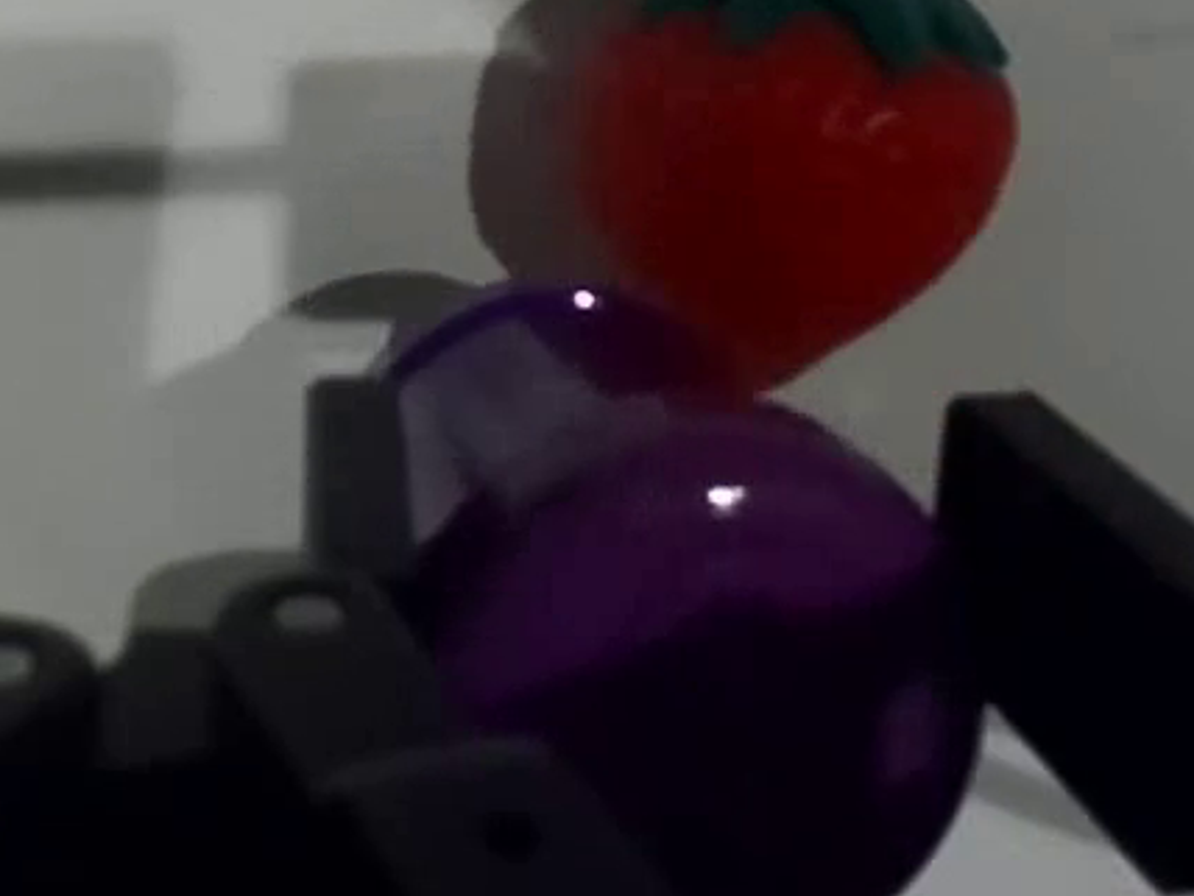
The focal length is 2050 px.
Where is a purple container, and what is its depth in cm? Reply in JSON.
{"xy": [684, 570], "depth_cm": 14.2}
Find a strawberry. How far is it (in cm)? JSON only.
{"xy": [796, 104], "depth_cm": 19.5}
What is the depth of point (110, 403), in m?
0.24
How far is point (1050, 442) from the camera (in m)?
0.15
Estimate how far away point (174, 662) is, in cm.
12.7
